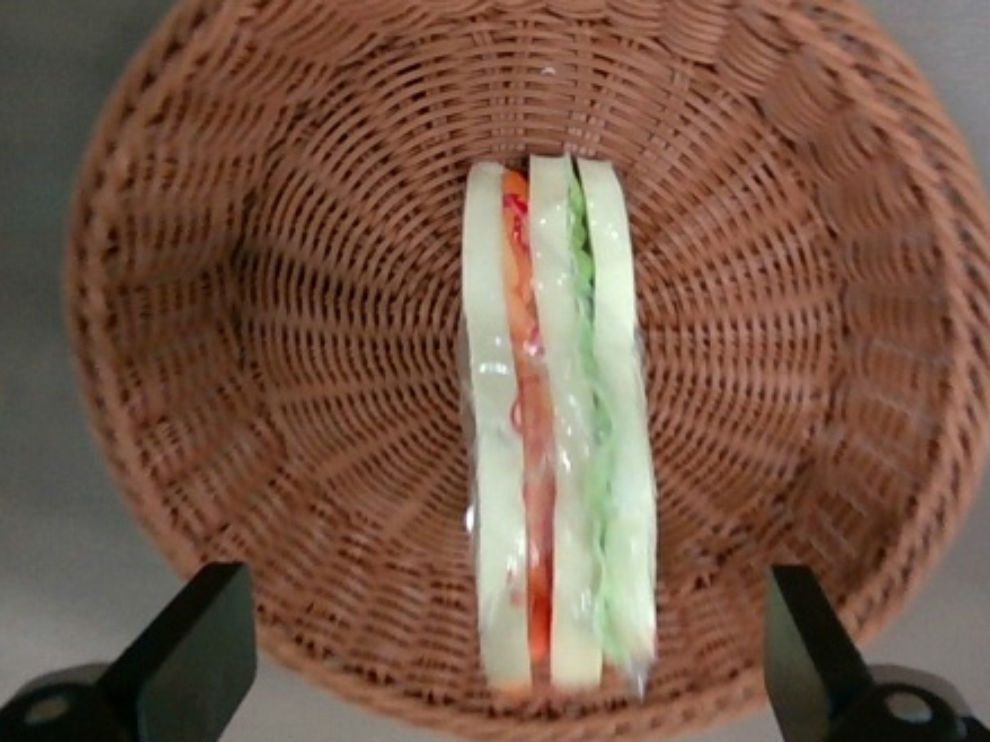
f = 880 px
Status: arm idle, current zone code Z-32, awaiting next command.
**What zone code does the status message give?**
The status message gives the zone code Z-32.

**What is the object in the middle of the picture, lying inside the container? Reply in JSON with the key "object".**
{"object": "sandwich"}

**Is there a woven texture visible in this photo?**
Yes, the round brown container has a woven texture.

**Find the left/right offset of the sandwich at (558,422) relative to the tips of the gripper.**
0.6 cm right

**Would you need to slide right to line up with the basket at (285,310)? Reply YES or NO.**
NO

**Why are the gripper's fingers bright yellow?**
The gripper's fingers are not bright yellow; they are black.

